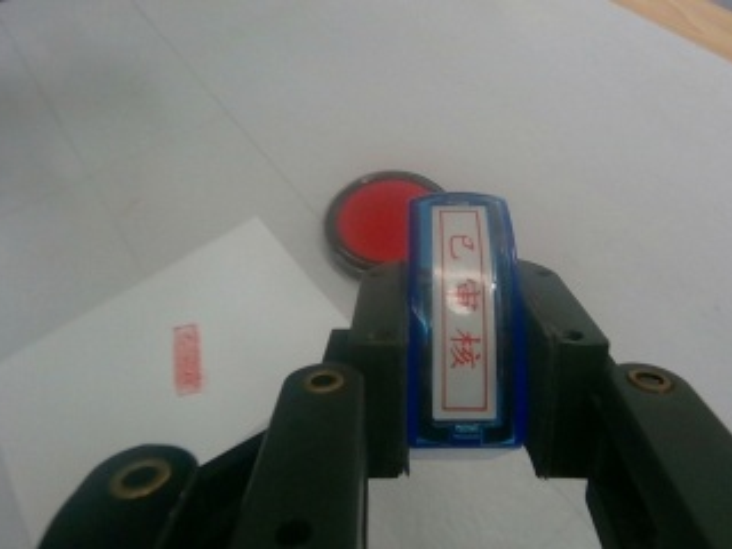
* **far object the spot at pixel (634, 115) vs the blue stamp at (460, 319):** The spot at pixel (634, 115).
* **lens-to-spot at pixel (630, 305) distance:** 9.0 in.
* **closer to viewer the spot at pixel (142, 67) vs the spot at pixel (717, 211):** The spot at pixel (717, 211).
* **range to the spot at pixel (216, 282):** 10.3 in.
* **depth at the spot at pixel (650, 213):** 10.1 in.
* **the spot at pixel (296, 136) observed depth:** 12.5 in.
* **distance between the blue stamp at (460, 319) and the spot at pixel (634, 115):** 11.4 in.
